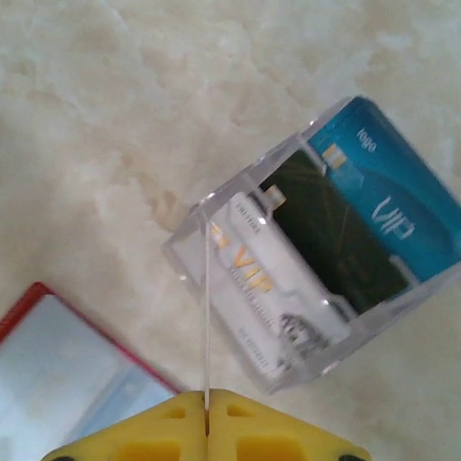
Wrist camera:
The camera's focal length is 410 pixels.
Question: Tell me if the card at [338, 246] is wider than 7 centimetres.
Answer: no

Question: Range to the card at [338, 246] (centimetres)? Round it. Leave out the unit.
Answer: 21

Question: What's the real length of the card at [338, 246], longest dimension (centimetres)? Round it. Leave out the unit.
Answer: 8

